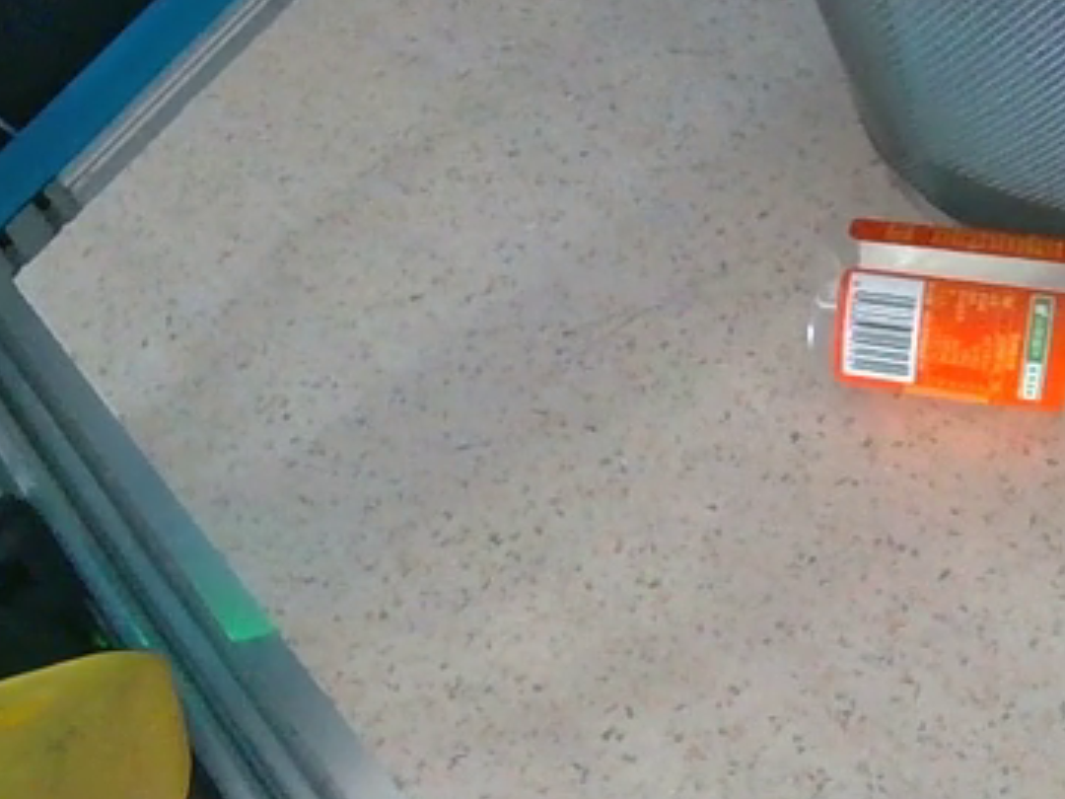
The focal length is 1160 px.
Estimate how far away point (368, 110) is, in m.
0.57
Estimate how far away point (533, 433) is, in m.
0.46
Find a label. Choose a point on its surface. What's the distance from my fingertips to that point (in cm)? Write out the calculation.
Where the fingertips would meet: pixel (666, 711), depth ≈ 9.3 cm
Label: pixel (962, 341), depth ≈ 37.0 cm
Ahead = object depth - fingertip depth = 37.0 - 9.3 = 27.7 cm
Right of the fingertips ≈ 9.9 cm
Down from the fingertips ≈ -1.5 cm
Total distance = √(ahead² + right² + down²) = √(27.7² + 9.9² + (-1.5)²) = 29.5 cm
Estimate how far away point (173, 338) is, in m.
0.55
